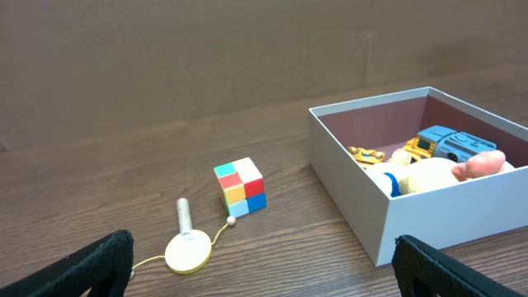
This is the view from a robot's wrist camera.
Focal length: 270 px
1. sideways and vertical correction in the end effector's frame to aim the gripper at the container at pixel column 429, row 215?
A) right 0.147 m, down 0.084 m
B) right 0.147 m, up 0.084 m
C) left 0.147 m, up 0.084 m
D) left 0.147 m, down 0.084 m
A
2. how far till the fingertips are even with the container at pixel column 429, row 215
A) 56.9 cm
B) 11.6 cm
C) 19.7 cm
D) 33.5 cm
B
